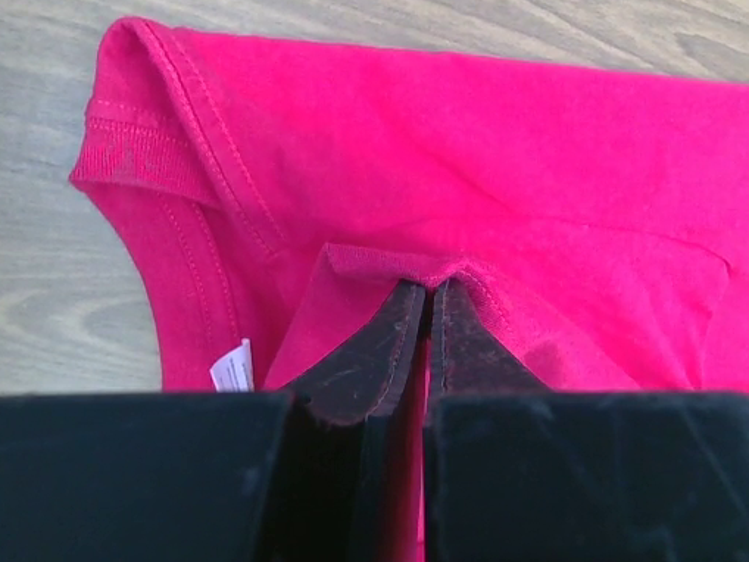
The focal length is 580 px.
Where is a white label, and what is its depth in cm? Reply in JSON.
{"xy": [233, 368], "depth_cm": 19.4}
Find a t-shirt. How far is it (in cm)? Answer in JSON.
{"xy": [568, 158], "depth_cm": 24.5}
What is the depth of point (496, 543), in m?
0.029
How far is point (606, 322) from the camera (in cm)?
25.5
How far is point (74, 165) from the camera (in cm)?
17.7
